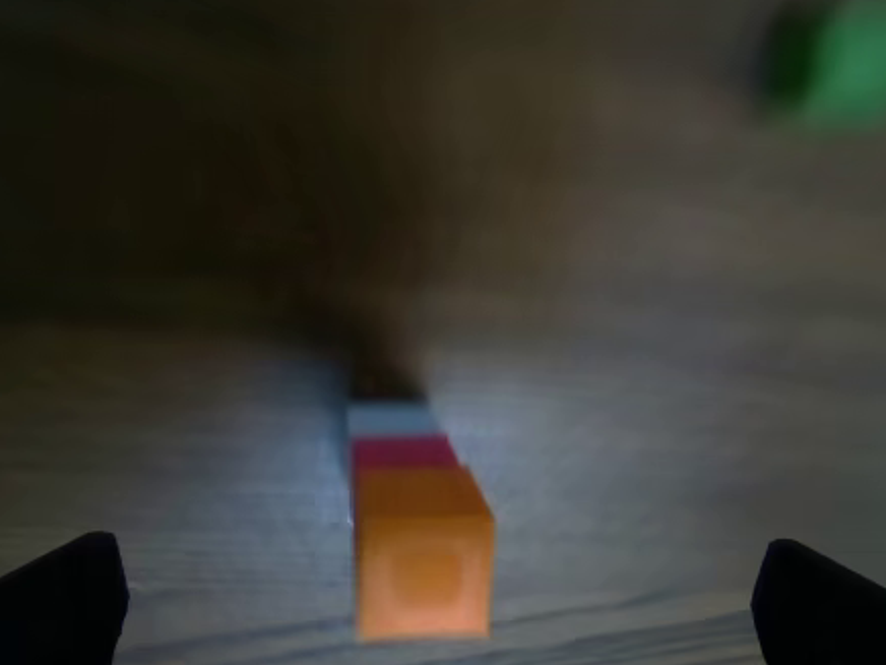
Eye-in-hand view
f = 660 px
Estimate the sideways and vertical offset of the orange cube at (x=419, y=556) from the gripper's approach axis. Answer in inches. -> 0.1 inches to the left; 0.8 inches down
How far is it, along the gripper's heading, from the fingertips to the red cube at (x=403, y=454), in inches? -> ~2.5 inches
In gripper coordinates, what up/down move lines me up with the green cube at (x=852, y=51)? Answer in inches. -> 2.6 inches up
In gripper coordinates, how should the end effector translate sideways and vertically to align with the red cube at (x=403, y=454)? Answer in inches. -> 0.4 inches to the left; 1.0 inches down
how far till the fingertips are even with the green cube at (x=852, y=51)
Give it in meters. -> ~0.128 meters
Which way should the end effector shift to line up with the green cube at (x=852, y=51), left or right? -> right
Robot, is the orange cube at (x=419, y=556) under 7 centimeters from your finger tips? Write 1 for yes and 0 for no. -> 1
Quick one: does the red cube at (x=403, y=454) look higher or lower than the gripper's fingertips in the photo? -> higher
